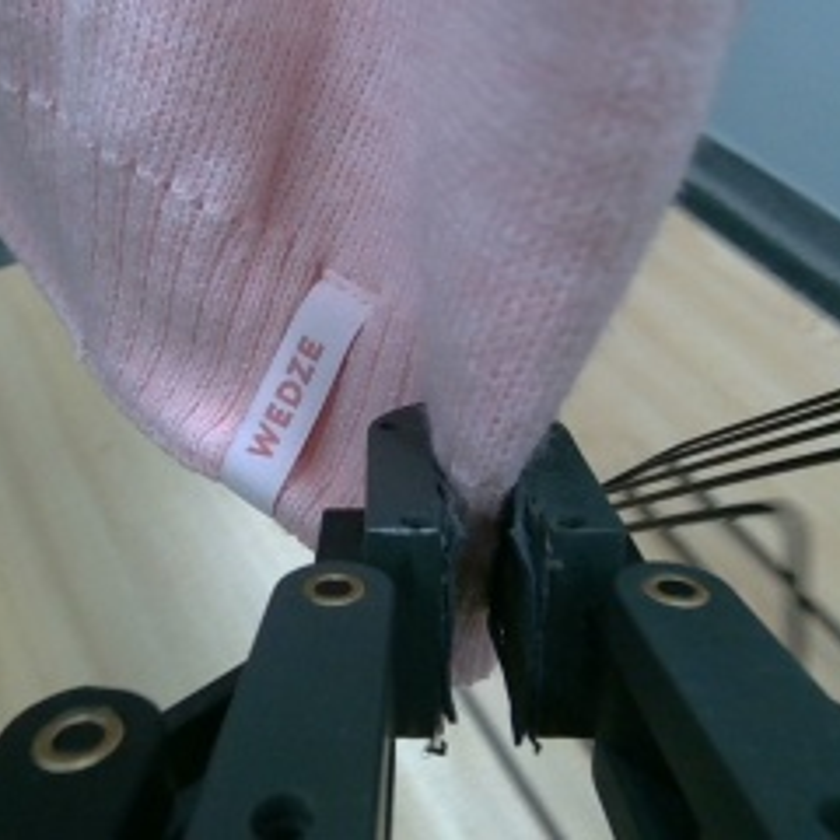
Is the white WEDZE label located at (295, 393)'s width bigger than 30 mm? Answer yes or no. No.
